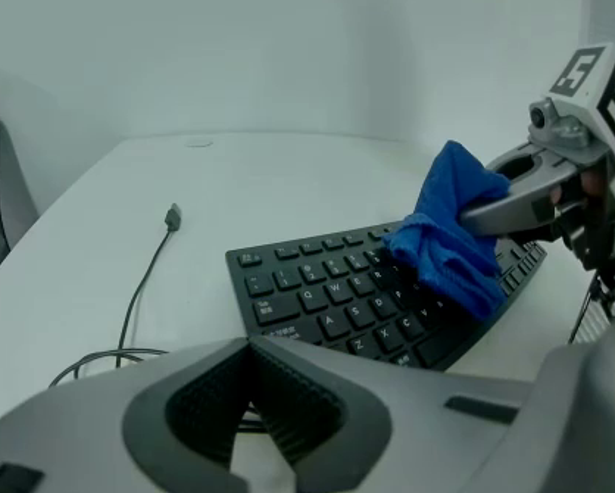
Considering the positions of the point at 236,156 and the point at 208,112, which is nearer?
the point at 236,156

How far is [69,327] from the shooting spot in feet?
0.314

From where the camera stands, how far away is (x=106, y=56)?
0.249m

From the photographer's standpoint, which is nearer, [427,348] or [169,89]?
[427,348]

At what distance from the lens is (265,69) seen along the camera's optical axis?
40.5cm

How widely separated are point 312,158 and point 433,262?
302 mm

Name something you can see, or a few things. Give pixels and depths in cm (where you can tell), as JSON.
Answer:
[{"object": "blue cloth", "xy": [450, 233]}, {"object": "plug", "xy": [172, 218], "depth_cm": 18.3}, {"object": "black keyboard", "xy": [339, 292], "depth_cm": 14.5}]

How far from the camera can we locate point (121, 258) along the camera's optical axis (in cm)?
15.1

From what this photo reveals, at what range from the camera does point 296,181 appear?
1.008ft

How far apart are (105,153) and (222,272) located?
54.4 cm

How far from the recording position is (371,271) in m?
0.166

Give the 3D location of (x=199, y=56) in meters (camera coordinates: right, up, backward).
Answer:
(-0.208, 0.408, -0.338)

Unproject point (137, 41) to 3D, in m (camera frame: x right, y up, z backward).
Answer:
(-0.329, 0.435, -0.262)

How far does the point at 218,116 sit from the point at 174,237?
39.9cm

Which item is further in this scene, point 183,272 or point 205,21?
point 205,21

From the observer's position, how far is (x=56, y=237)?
14.3cm

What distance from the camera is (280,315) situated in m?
0.125
